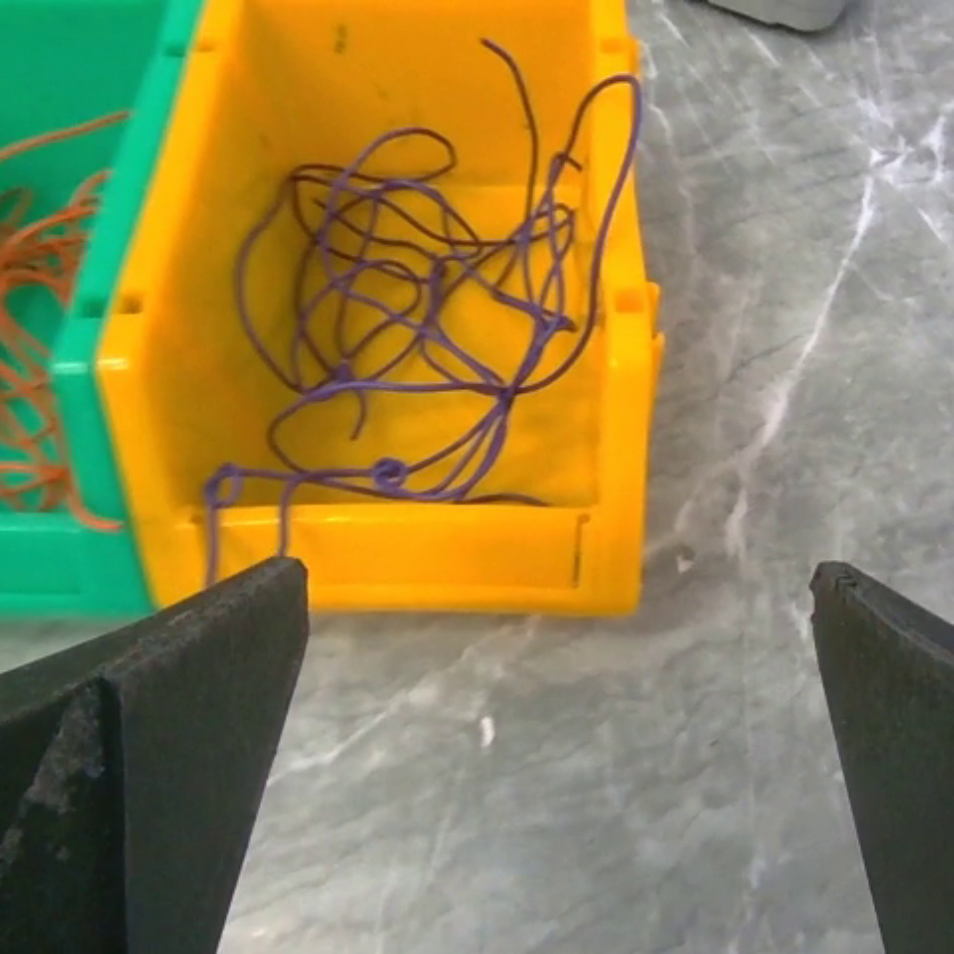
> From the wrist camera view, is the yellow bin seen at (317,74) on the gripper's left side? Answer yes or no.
yes
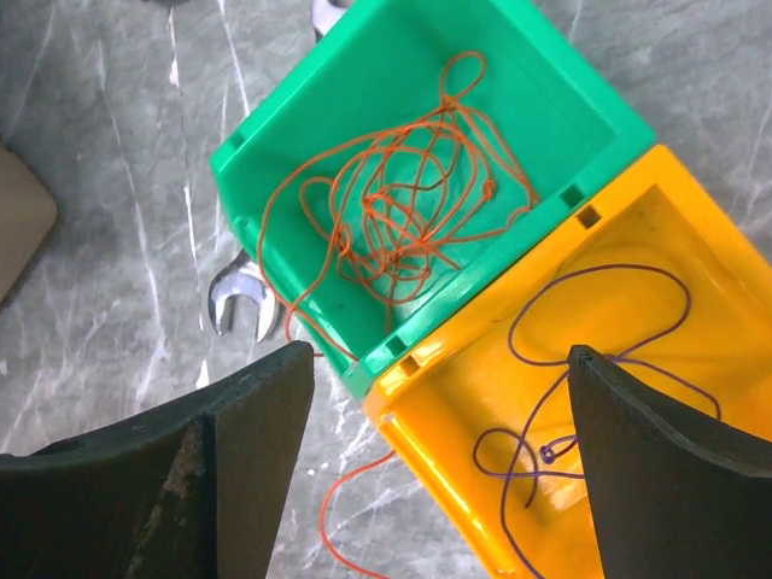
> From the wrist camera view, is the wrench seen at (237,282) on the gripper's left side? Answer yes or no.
yes
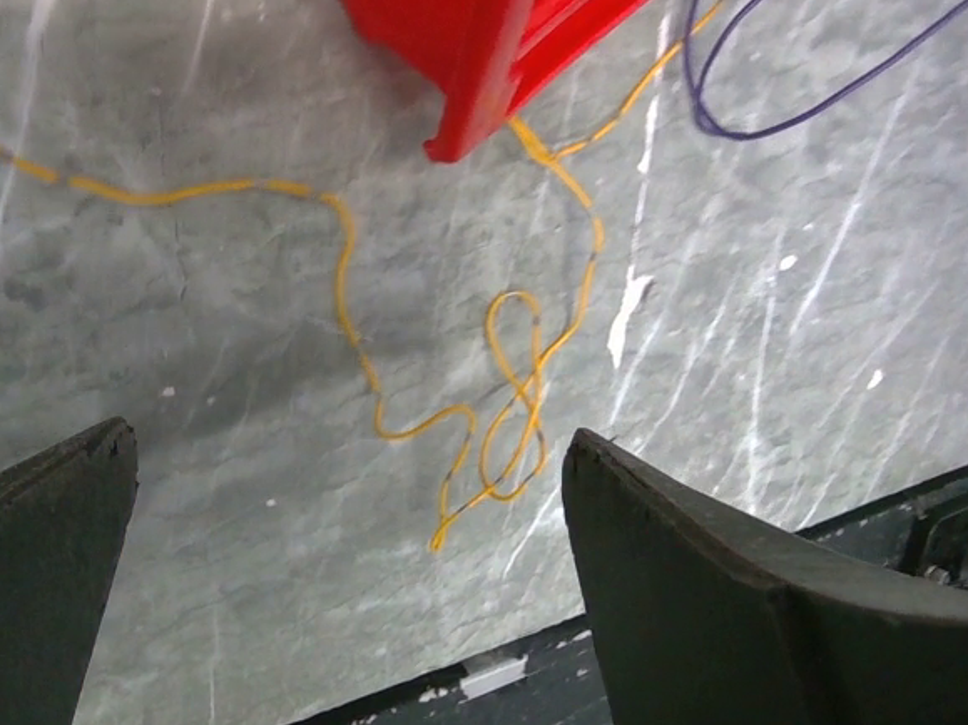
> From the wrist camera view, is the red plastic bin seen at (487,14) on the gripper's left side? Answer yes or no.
no
